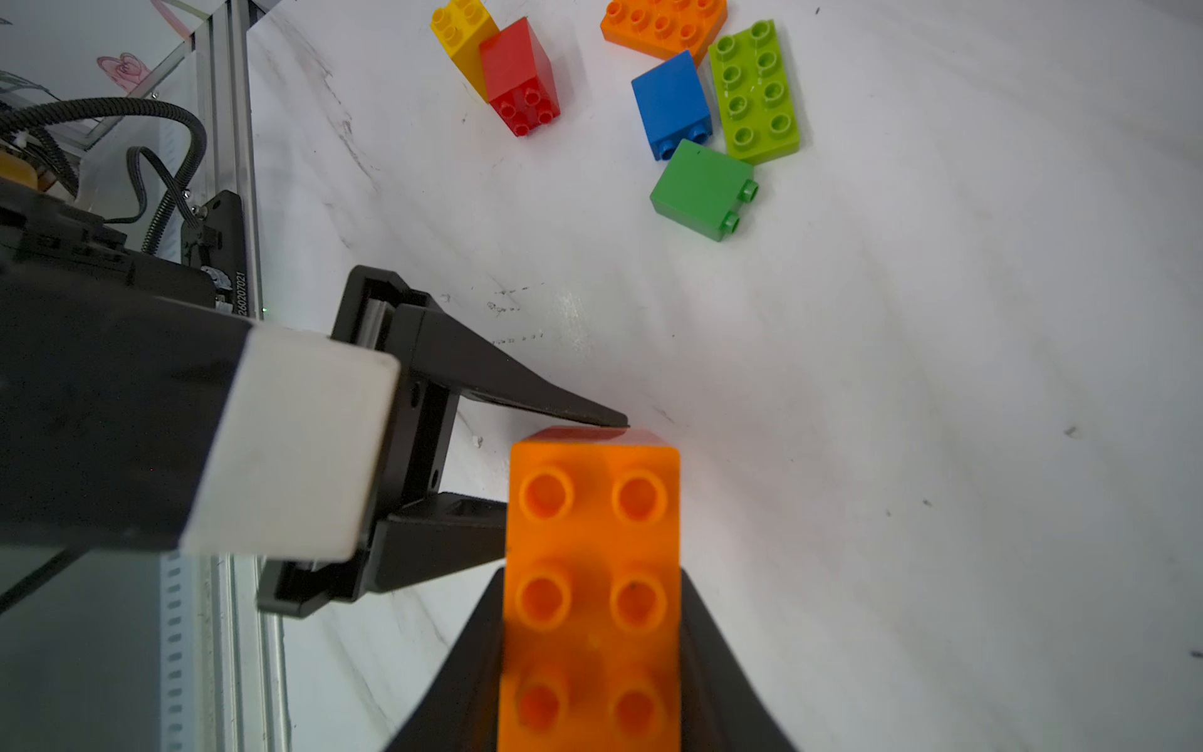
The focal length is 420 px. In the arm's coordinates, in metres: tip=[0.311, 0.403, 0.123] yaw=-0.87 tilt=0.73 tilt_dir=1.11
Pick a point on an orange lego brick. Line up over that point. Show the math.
Orange lego brick: pixel (591, 659)
Spot straight below the gripper: (590, 600)
Error right in the picture: about 0.010 m
Error up in the picture: about 0.001 m
Picture right, in the arm's axes = (cos(yaw), sin(yaw)) = (cos(-0.87), sin(-0.87)) = (0.645, -0.764)
Picture up, in the arm's axes = (-sin(yaw), cos(yaw)) = (0.764, 0.645)
Move = error right * picture right + error up * picture up = 0.010 * (0.645, -0.764) + 0.001 * (0.764, 0.645) = (0.007, -0.007) m
Target = tip + move = (0.311, 0.403) + (0.007, -0.007) = (0.318, 0.396) m
Length of the move = sqrt(0.007^2 + (-0.007)^2) = 0.010 m
Already lined up (within 0.02 m)? 0.010 < 0.02, so yes
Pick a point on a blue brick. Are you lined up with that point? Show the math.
Blue brick: pixel (674, 111)
Spot straight below the gripper: (590, 600)
Error right in the picture: about 0.012 m
Error up in the picture: about 0.185 m
Picture right, in the arm's axes = (cos(yaw), sin(yaw)) = (cos(-0.87), sin(-0.87)) = (0.645, -0.764)
Picture up, in the arm's axes = (-sin(yaw), cos(yaw)) = (0.764, 0.645)
Move = error right * picture right + error up * picture up = 0.012 * (0.645, -0.764) + 0.185 * (0.764, 0.645) = (0.149, 0.110) m
Target = tip + move = (0.311, 0.403) + (0.149, 0.110) = (0.460, 0.513) m
Length of the move = sqrt(0.149^2 + 0.110^2) = 0.185 m
Lined up (within 0.02 m)? 0.185 >= 0.02, so no
